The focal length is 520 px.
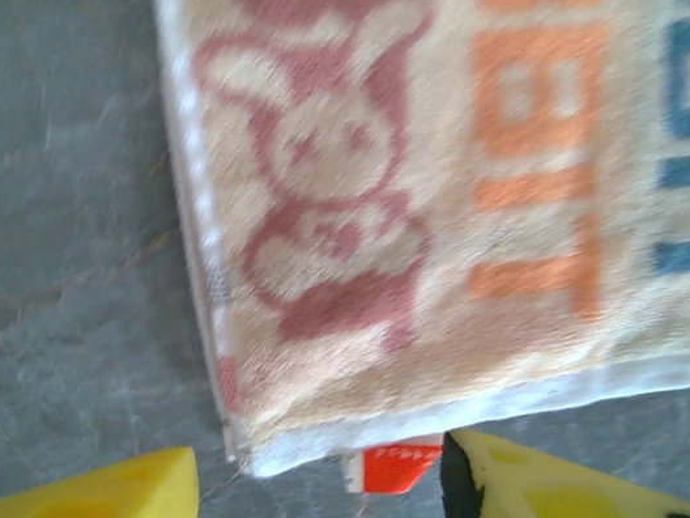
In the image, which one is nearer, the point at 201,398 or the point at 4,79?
the point at 4,79

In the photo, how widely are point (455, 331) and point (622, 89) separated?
8.5 centimetres

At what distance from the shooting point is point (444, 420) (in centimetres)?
16.0

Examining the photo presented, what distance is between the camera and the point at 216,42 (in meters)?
0.125

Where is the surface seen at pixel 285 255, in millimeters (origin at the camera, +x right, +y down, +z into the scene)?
(-16, -1, 139)

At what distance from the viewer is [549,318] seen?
162 mm

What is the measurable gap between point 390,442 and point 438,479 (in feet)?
0.119

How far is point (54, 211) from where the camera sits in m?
0.131

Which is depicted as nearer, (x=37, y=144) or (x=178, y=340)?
(x=37, y=144)

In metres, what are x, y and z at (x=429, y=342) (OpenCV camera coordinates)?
(0.025, 0.025, 0.154)

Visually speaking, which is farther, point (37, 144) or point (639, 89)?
point (639, 89)

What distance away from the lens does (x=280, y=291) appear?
0.458ft

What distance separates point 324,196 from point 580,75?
8.1 centimetres

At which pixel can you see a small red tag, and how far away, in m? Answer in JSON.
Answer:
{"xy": [394, 465], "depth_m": 0.159}

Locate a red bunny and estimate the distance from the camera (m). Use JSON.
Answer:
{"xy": [318, 203], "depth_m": 0.139}

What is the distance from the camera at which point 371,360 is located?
150mm

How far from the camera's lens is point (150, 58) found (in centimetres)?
12.9

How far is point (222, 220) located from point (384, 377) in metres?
0.065

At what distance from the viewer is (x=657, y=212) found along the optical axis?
16.5 centimetres
